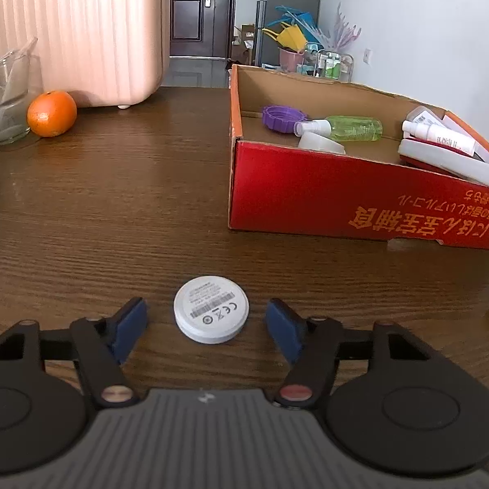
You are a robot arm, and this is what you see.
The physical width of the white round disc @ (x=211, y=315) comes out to 4.1 centimeters.
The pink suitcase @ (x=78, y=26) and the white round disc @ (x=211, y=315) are 36.9 centimeters apart.
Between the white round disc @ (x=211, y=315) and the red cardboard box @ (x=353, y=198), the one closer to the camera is the white round disc.
